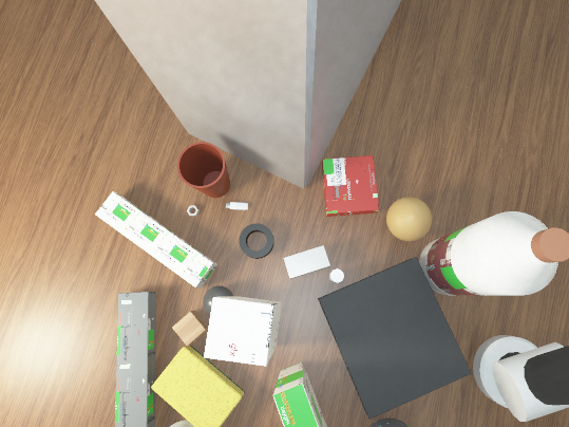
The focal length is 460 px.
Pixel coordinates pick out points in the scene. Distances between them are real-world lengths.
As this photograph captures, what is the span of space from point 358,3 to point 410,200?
1.109 feet

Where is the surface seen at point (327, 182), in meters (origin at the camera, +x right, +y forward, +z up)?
(0.067, 0.712, 0.048)

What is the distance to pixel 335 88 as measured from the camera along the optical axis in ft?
1.69

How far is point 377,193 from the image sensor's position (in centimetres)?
70.6

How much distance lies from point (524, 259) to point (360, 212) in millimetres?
306

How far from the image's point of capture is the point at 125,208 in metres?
0.71

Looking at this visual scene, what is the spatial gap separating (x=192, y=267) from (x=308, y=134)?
297 mm

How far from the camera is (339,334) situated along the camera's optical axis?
0.65 meters

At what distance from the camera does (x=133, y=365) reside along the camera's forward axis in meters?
0.67

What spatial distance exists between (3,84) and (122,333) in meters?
0.48

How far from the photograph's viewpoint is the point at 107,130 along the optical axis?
769 millimetres

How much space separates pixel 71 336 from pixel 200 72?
0.48 meters

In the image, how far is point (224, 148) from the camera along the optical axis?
739 millimetres

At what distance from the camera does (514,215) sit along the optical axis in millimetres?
476

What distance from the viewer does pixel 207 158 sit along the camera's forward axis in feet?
2.27

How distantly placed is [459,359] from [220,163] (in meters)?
0.44

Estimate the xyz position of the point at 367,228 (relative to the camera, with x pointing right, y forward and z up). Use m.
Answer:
(0.132, 0.724, -0.024)

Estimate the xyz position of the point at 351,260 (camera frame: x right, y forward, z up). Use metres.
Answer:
(0.104, 0.716, -0.073)
